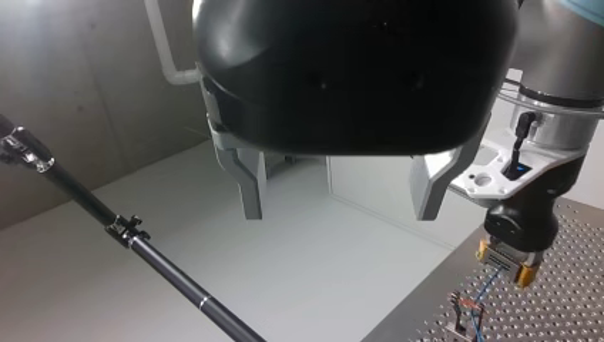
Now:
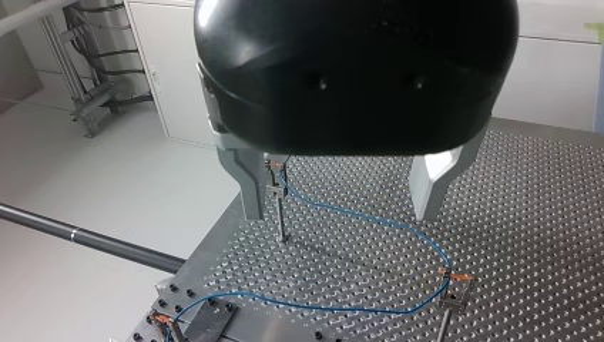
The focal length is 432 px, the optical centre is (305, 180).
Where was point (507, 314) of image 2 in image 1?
out of view
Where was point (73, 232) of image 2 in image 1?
[203, 300]
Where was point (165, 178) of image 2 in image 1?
[319, 237]
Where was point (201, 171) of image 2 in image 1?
[356, 238]
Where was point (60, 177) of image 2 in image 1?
[226, 214]
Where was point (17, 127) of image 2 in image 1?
[205, 160]
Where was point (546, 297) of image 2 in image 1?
out of view
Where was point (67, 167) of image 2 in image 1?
[234, 206]
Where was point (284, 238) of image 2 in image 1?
out of view
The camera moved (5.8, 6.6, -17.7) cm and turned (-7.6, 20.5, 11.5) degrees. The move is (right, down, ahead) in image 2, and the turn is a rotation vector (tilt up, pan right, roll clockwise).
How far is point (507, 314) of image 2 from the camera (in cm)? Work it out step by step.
Same point in image 1: out of view, so can't triangulate
Estimated depth ~ 62.4 cm
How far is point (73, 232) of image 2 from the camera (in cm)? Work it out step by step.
Same point in image 1: (203, 300)
Lens distortion: small
With the camera's turn undone = (203, 300) rotated by (7.6, -20.5, -11.5) degrees = (50, 290)
Shift in y = 290 - 232 = 58 px
Pixels from centre = 290 - 180 = 110 px
Depth = (focal length * move down - pixels from centre * move ahead) / shift = (432 * 6.6 - 110 * (-17.7)) / 58 = (2851.2 - (-1947)) / 58 = 4798.2 / 58 = 82.7 cm
